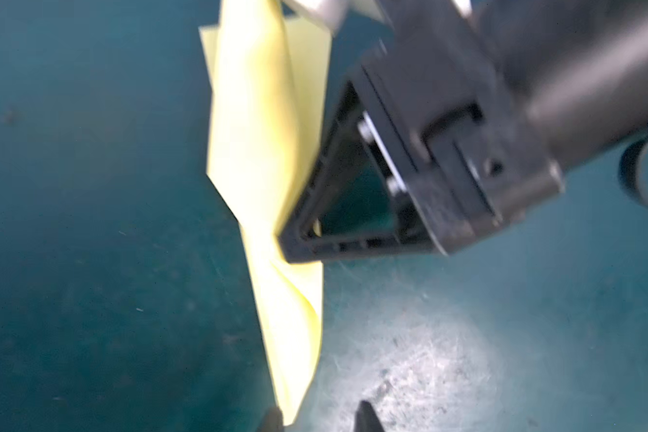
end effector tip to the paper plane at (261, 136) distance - 10.9 centimetres.
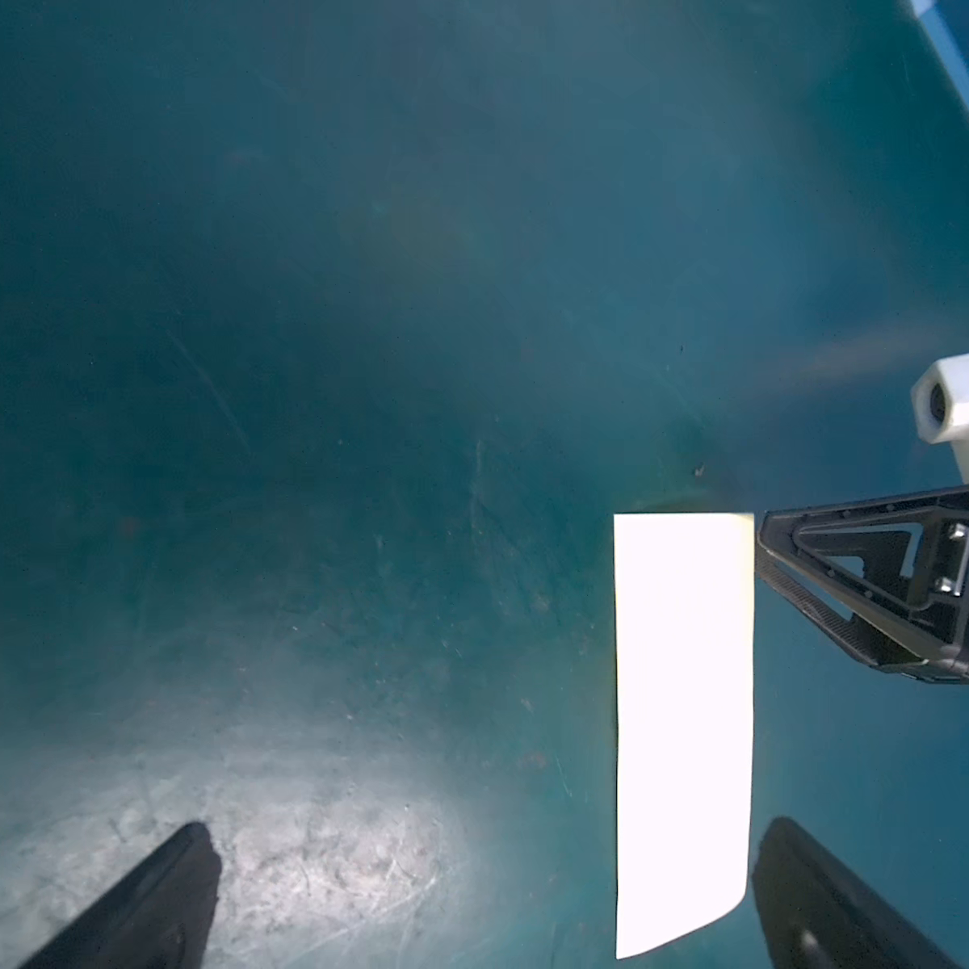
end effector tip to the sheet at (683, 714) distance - 20.5 centimetres.
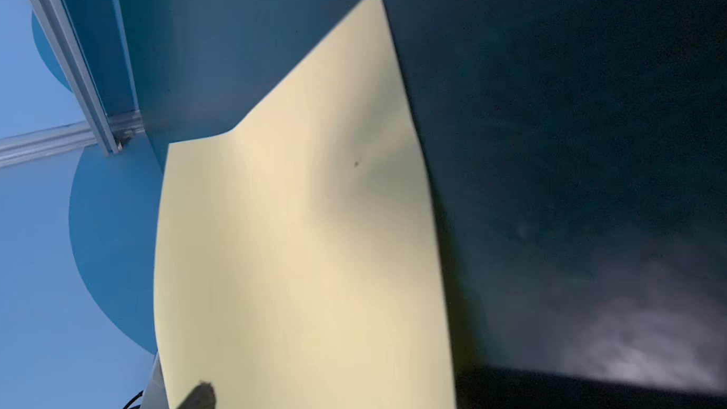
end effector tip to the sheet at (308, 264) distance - 5.7 centimetres.
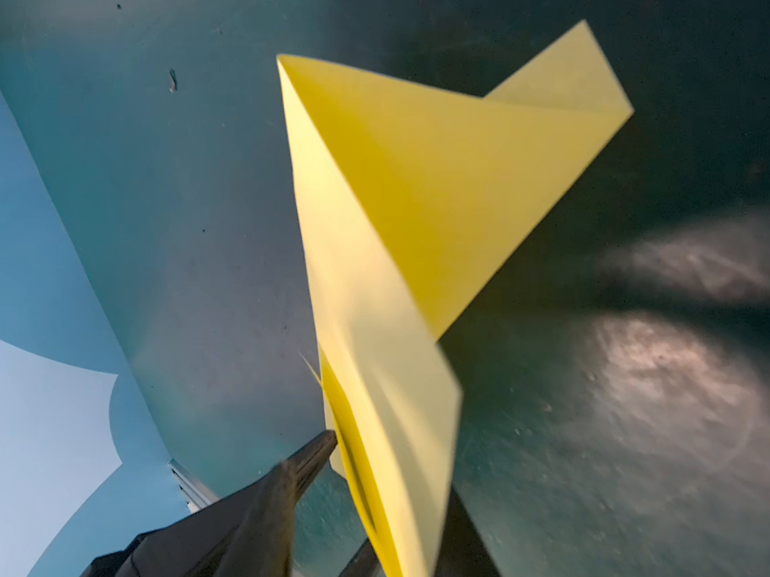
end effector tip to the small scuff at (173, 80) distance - 18.0 centimetres.
